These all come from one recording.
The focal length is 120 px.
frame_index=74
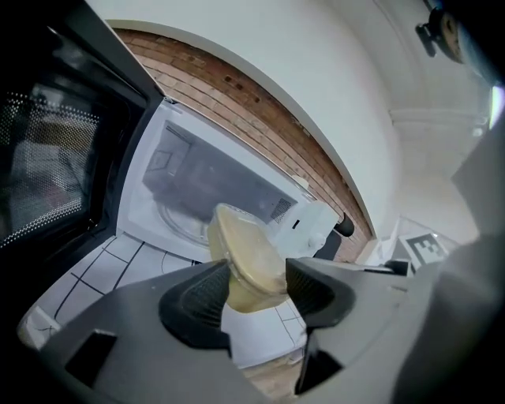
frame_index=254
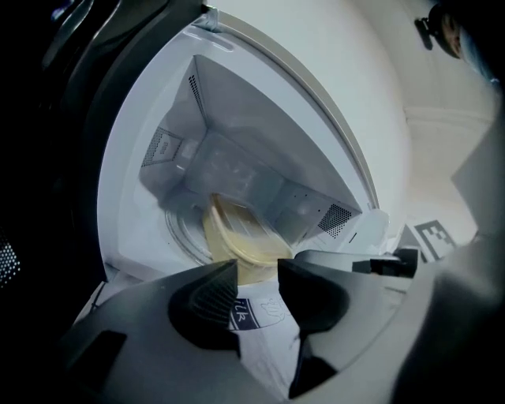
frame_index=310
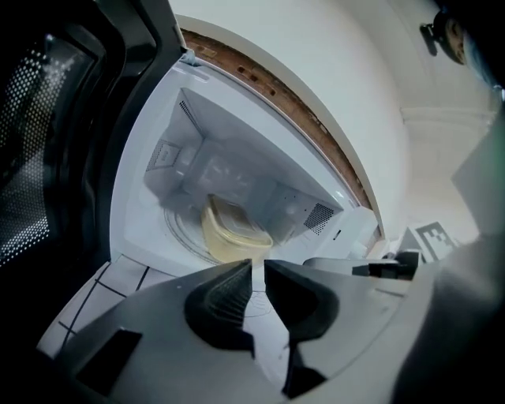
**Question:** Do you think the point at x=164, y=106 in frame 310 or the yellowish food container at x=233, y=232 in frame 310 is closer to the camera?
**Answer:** Looks like the point at x=164, y=106 in frame 310.

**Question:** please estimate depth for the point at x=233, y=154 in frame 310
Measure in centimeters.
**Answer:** Close to 35.4 cm.

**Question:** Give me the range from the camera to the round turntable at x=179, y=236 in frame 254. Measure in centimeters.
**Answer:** 14.1 cm from the camera.

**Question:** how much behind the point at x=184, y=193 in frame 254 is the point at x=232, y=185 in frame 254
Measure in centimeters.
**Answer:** Approximately 8.6 cm.

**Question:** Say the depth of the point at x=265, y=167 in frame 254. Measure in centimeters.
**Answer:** Maybe 36.0 cm.

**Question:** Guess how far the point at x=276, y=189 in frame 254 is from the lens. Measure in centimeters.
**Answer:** It's roughly 39.2 cm from the lens.

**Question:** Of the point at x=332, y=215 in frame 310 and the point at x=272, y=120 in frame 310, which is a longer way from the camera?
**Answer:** The point at x=332, y=215 in frame 310 sits farther back.

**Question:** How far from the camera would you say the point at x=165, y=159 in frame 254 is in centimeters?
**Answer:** Maybe 18.9 cm.

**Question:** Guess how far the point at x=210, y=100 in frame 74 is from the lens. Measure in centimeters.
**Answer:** 47.9 cm.

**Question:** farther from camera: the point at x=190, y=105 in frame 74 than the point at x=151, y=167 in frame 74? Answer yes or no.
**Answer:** Yes

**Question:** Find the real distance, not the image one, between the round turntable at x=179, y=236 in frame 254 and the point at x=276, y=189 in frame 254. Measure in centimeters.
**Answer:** Somewhere around 31.6 cm.

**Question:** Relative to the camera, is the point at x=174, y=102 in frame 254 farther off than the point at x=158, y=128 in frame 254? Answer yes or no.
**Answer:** No

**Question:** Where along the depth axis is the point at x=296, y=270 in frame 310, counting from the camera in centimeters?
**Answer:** Roughly 6.9 cm.

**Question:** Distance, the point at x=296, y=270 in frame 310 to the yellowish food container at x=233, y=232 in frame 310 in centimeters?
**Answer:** 11.6 cm or so.

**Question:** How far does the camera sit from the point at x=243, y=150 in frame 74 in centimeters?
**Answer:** I'd estimate 17.8 cm.

